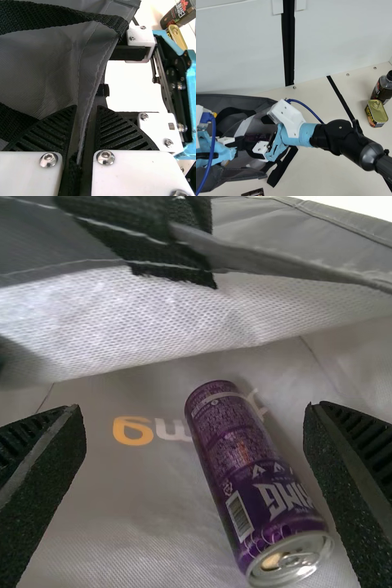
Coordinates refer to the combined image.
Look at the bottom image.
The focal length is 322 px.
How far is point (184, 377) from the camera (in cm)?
33.6
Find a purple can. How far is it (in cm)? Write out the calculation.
Pixel: (246, 475)
Opposite edges: (213, 496), (291, 467)
Apparent size = sqrt((291 - 213)**2 + (496 - 467)**2) = 83 px
Actual size ~ 5.5 cm
Depth = focal length * actual size / apparent size = 322 * 5.5 / 83 = 21.3 cm
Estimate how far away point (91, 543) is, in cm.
18.5
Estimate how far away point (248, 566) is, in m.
0.17
